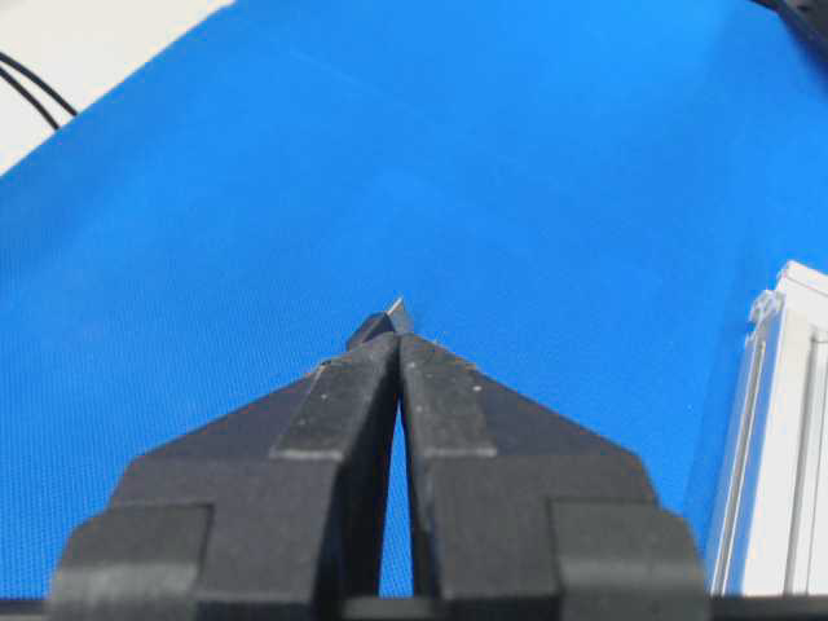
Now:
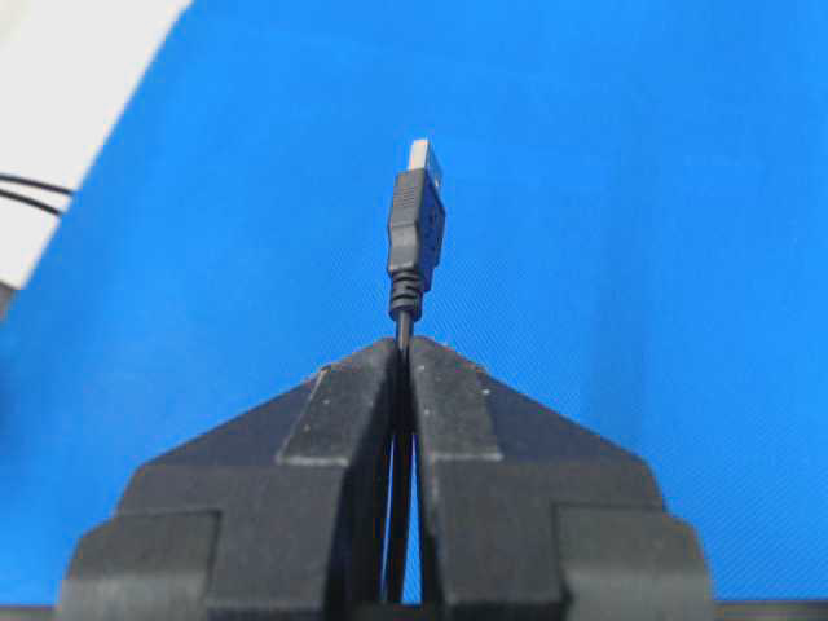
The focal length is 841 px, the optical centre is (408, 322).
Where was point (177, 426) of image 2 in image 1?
[110, 323]
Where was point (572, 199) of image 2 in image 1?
[506, 261]
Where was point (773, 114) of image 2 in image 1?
[682, 254]
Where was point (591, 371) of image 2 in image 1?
hidden
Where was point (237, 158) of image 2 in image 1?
[235, 133]
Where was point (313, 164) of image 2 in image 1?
[299, 161]
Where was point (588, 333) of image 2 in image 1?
[487, 365]
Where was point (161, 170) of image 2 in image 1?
[165, 119]
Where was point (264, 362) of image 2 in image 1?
[205, 298]
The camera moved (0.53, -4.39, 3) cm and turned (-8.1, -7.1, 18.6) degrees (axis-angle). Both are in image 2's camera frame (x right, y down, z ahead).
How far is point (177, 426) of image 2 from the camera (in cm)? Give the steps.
Same point in image 1: (110, 323)
Lens distortion: small
Without the rotation = (110, 323) rotated by (8.1, 7.1, -18.6) degrees = (217, 283)
Shift in y = 283 - 426 = -143 px
Pixels from centre = 283 - 322 = -39 px
Depth = (focal length · move down - pixels from centre · move ahead) / shift = (841 · (-4.39) - (-39) · 3) / (-143) = (-3691.99 - (-117)) / (-143) = -3574.99 / (-143) = 25.0 cm
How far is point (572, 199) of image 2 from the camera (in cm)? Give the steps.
Same point in image 1: (506, 261)
Lens distortion: small
Without the rotation = (506, 261) rotated by (8.1, 7.1, -18.6) degrees = (570, 92)
Shift in y = 92 - 199 = -107 px
Pixels from centre = 92 - 322 = -230 px
Depth = (focal length · move down - pixels from centre · move ahead) / shift = (841 · (-4.39) - (-230) · 3) / (-107) = (-3691.99 - (-690)) / (-107) = -3001.99 / (-107) = 28.1 cm
